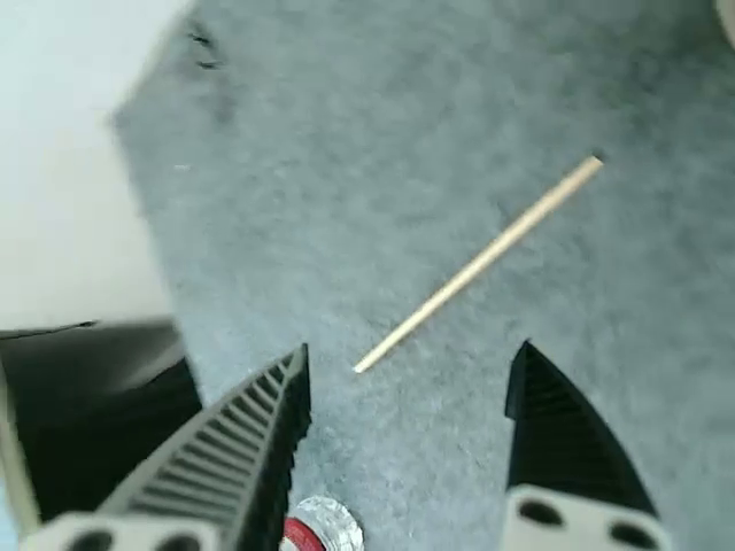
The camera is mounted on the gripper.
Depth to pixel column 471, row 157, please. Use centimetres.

The z-distance from the camera to pixel column 471, row 157 is 32.6 cm.

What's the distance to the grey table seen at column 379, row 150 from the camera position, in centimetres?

The estimated depth of the grey table seen at column 379, row 150 from the camera is 36.5 cm.

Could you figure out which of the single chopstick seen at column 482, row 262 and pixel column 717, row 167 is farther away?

Between the single chopstick seen at column 482, row 262 and pixel column 717, row 167, the more distant from the lens is the single chopstick seen at column 482, row 262.

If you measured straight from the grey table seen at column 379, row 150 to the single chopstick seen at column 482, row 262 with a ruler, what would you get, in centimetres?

In the real scene, the grey table seen at column 379, row 150 and the single chopstick seen at column 482, row 262 are separated by 10.7 cm, point to point.

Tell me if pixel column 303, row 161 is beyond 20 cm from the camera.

Yes.

